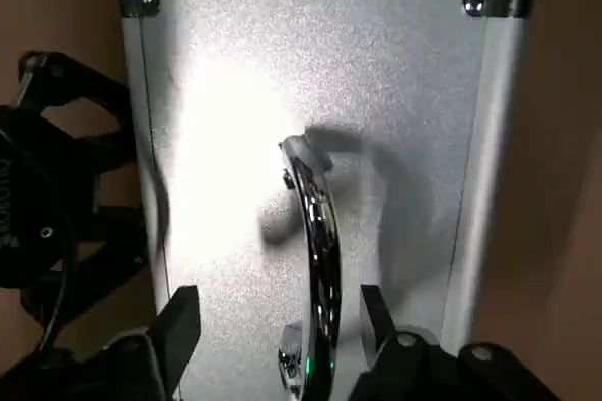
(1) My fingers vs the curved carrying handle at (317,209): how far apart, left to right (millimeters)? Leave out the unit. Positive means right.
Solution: +14
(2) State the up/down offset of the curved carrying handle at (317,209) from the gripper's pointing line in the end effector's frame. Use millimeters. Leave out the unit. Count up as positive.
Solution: +38
